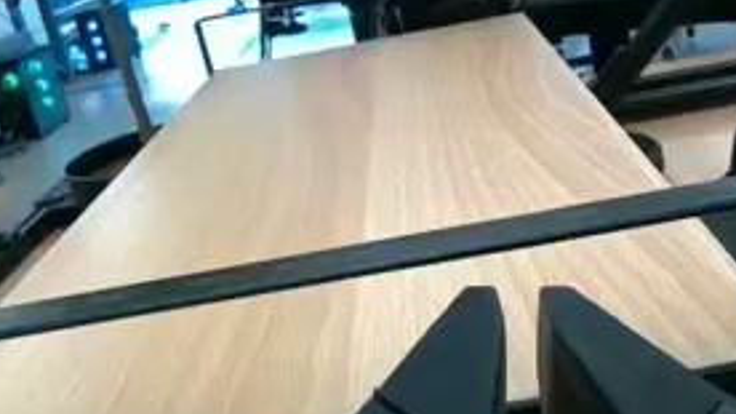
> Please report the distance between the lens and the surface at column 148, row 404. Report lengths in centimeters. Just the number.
18.4
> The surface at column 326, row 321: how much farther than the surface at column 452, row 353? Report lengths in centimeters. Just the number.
11.8
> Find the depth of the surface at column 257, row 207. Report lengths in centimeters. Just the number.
30.2
